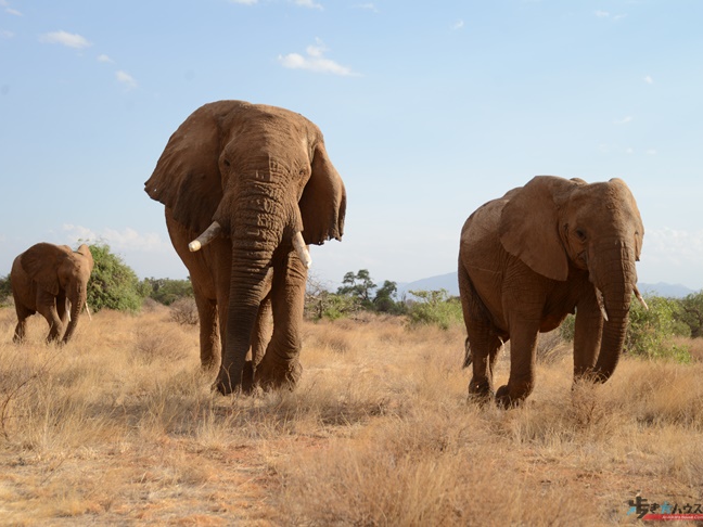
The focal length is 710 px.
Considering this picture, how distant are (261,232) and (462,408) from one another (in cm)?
271

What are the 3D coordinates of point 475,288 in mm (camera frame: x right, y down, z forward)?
(1545, 317, 8799)

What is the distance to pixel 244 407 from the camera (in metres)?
7.62

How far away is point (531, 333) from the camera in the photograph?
732 centimetres

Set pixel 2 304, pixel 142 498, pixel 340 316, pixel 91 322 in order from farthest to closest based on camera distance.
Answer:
pixel 2 304 → pixel 340 316 → pixel 91 322 → pixel 142 498

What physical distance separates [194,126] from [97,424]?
381 cm

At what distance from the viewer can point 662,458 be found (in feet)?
18.7

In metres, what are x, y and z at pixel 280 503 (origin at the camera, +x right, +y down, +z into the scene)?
(-0.43, 1.46, 4.29)

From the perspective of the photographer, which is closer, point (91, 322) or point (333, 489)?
point (333, 489)

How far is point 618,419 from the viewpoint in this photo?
6.89m

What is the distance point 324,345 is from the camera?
1564 centimetres

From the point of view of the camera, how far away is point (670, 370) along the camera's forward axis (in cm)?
961

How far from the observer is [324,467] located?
4.30 m

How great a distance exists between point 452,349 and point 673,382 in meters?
6.13

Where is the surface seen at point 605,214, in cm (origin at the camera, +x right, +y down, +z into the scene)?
(236, -46, 657)

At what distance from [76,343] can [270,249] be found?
26.4 feet

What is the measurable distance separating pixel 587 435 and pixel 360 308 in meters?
28.4

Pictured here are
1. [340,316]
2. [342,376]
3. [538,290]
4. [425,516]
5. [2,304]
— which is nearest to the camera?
[425,516]

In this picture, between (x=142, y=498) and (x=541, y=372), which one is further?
(x=541, y=372)

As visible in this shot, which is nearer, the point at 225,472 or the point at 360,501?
the point at 360,501

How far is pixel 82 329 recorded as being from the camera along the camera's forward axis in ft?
53.3

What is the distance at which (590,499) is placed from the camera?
4525 millimetres

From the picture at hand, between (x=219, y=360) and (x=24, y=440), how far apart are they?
4.04m
